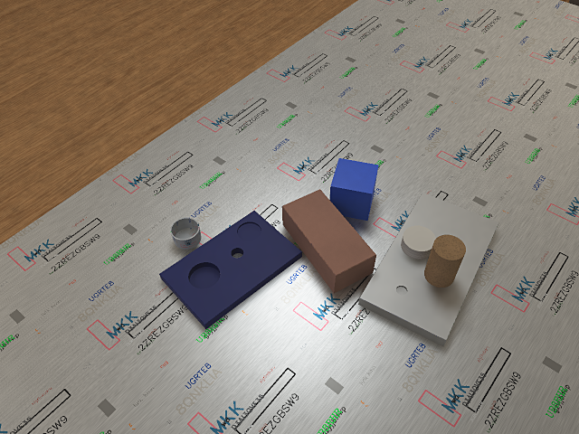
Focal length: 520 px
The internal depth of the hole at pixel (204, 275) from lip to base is 0.010 m.
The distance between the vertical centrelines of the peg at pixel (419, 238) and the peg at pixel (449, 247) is 0.052 m.
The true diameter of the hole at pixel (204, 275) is 0.043 m.
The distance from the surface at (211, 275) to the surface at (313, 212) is 0.165 m.
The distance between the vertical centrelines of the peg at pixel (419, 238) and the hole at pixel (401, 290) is 0.077 m.
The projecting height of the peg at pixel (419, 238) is 0.018 m.
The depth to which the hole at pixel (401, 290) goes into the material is 0.003 m.
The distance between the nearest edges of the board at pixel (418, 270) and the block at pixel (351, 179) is 0.051 m.
